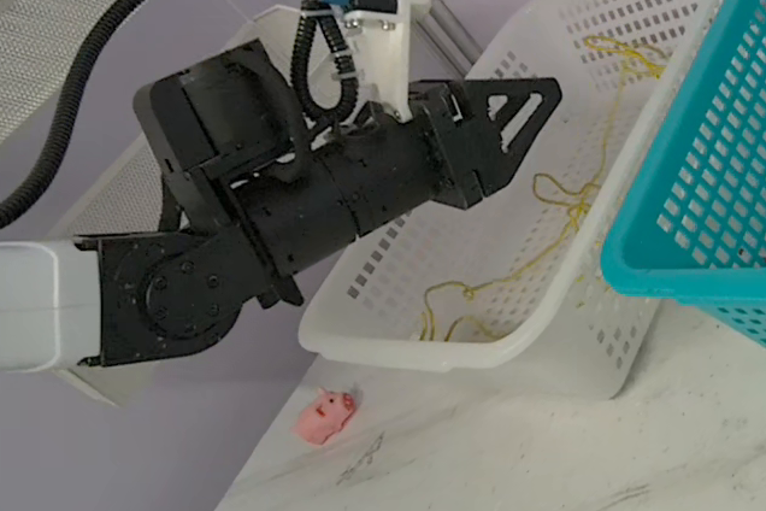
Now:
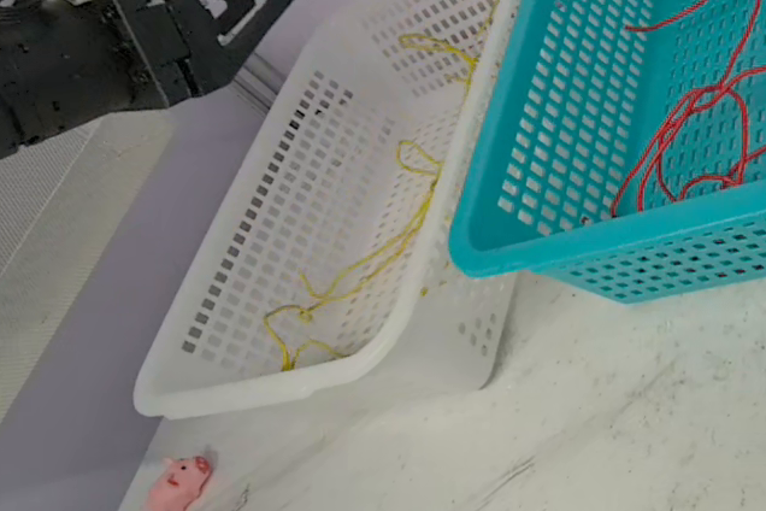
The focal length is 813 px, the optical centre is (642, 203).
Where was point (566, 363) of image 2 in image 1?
[698, 395]
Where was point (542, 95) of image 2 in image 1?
[721, 117]
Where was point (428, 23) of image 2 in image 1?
[621, 22]
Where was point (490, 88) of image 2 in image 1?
[670, 101]
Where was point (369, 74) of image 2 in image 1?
[557, 61]
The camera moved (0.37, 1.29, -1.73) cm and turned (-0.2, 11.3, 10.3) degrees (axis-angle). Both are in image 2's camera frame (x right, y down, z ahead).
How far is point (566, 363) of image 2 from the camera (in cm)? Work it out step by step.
Same point in image 1: (698, 395)
Lens distortion: small, but non-square pixels can throw off triangulation
Depth ~ 47.8 cm
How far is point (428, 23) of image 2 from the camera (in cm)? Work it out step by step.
Same point in image 1: (621, 22)
Lens distortion: small, but non-square pixels can throw off triangulation
Depth ~ 67.6 cm
